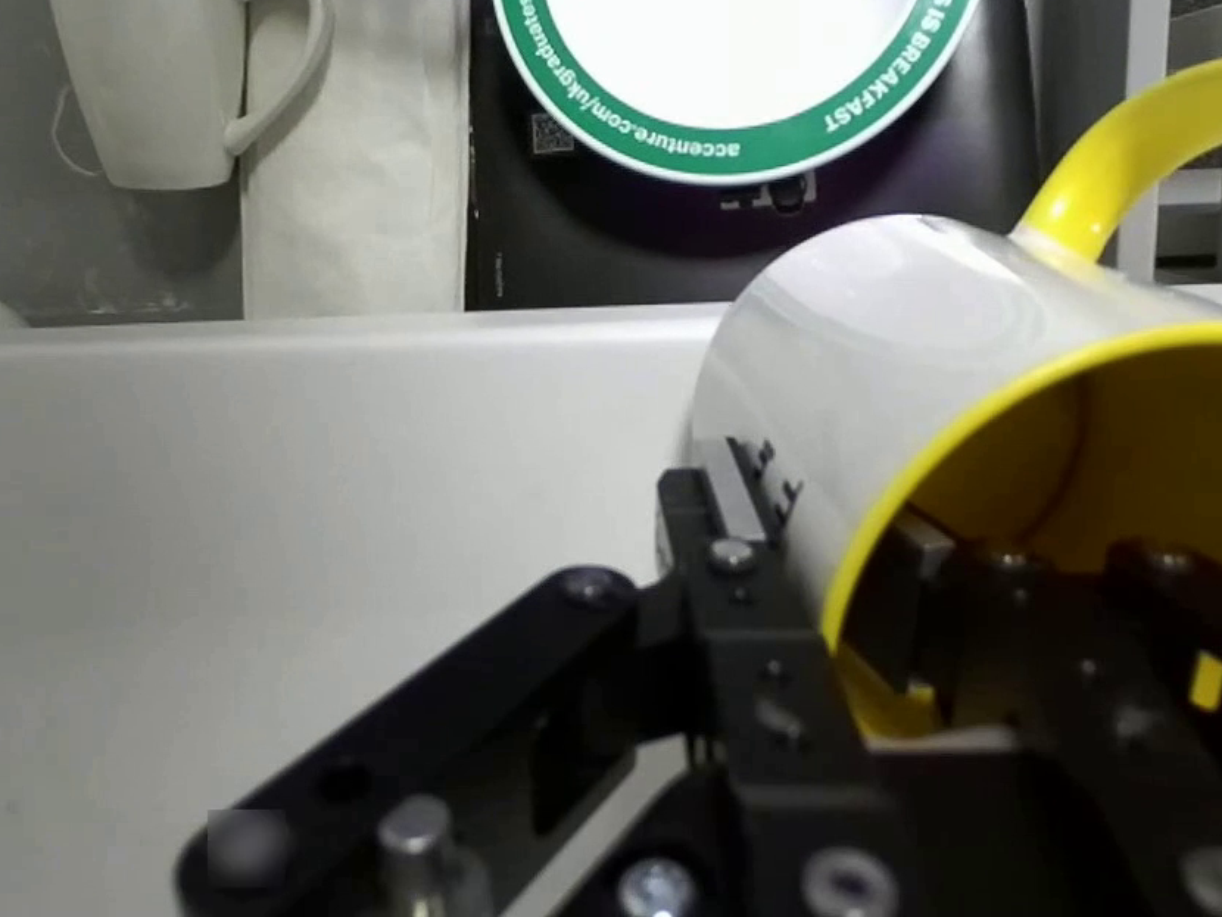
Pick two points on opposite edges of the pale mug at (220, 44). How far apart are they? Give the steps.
True size ≈ 9.8 cm
Opposite edges: (61, 44), (333, 44)
Size in pixels = 333 − 61 = 272 px
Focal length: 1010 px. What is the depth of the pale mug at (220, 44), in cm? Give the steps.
Depth = focal length × true size ÷ size in pixels = 1010 × 9.8 ÷ 272 = 36.4 cm
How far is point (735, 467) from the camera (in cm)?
15.5
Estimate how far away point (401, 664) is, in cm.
25.2
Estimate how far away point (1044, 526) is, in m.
0.204
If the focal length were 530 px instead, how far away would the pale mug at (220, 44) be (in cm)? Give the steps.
Depth = focal length × true size ÷ size in pixels = 530 × 9.8 ÷ 272 = 19.1 cm
